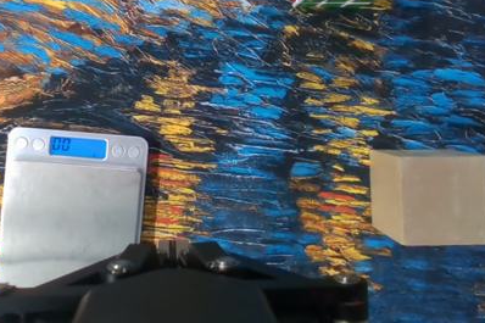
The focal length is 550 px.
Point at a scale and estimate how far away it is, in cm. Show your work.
Pixel: (72, 212)
Edges: (2, 205), (141, 217)
Size in pixels = √((141 − 2)² + (217 − 205)²) = 140 px
True size ≈ 10.3 cm
Depth = focal length × true size ÷ size in pixels = 550 × 10.3 ÷ 140 = 40.5 cm
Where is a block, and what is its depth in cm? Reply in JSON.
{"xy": [429, 183], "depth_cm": 36.0}
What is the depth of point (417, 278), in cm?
42.1
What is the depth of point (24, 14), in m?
0.42
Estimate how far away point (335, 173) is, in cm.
42.2
